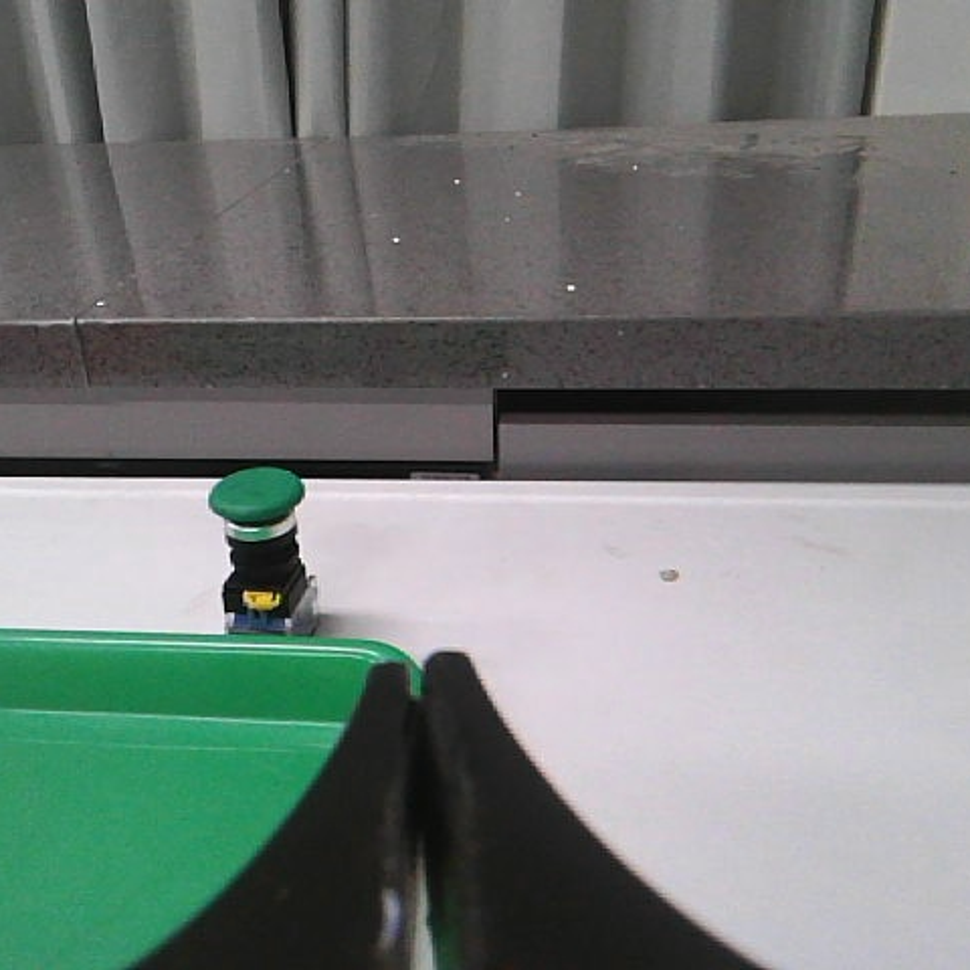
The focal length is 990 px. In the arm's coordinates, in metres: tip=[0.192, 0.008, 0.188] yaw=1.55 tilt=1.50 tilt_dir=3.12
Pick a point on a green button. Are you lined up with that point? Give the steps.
Green button: pixel (263, 552)
Where the gripper would land if lowered straight down: below the image
Error right in the image ≈ -0.069 m
Error up in the image ≈ 0.254 m
Image right, in the arm's axes = (cos(yaw), sin(yaw)) = (cos(1.55), sin(1.55)) = (0.021, 1.000)
Image up, in the arm's axes = (-sin(yaw), cos(yaw)) = (-1.000, 0.021)
Move = error right · image right + error up · image up = -0.069 · (0.021, 1.000) + 0.254 · (-1.000, 0.021) = (-0.255, -0.064) m
Target = tip + move = (0.192, 0.008) + (-0.255, -0.064) = (-0.063, -0.056) m
Distance to move = √((-0.255)² + (-0.064)²) = 0.263 m
Lined up (within 0.02 m)? 0.263 ≥ 0.02, so no
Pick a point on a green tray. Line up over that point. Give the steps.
Green tray: pixel (13, 811)
Where the gripper would land if lowered straight down: below the image
Error right in the image ≈ -0.153 m
Error up in the image ≈ 0.175 m
Image right, in the arm's axes = (cos(yaw), sin(yaw)) = (cos(1.55), sin(1.55)) = (0.021, 1.000)
Image up, in the arm's axes = (-sin(yaw), cos(yaw)) = (-1.000, 0.021)
Move = error right · image right + error up · image up = -0.153 · (0.021, 1.000) + 0.175 · (-1.000, 0.021) = (-0.178, -0.149) m
Target = tip + move = (0.192, 0.008) + (-0.178, -0.149) = (0.014, -0.141) m
Distance to move = √((-0.178)² + (-0.149)²) = 0.232 m
Lined up before the move (within 0.02 m)? 0.232 ≥ 0.02, so no
